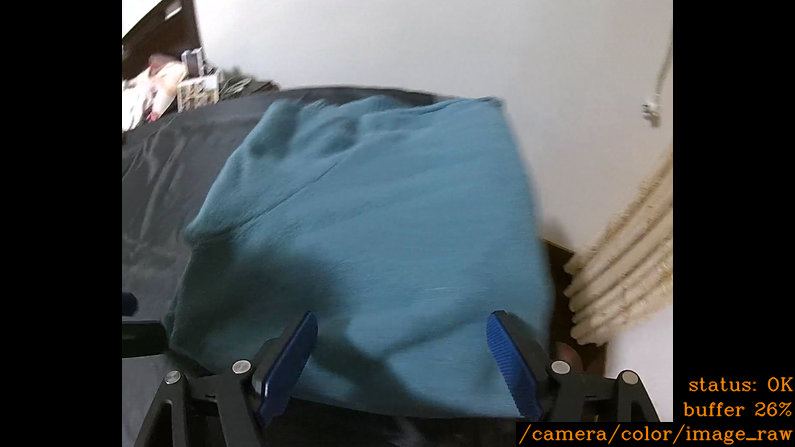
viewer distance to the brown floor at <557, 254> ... 934 millimeters
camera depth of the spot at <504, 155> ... 172 millimeters
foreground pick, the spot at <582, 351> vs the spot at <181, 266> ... The spot at <181, 266>
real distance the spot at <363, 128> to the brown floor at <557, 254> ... 1016 millimeters
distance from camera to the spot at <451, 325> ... 111 millimeters
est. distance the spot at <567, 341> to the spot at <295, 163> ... 1082 millimeters
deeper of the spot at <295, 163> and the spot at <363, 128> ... The spot at <363, 128>
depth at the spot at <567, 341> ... 794 millimeters
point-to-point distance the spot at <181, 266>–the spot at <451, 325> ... 235 millimeters
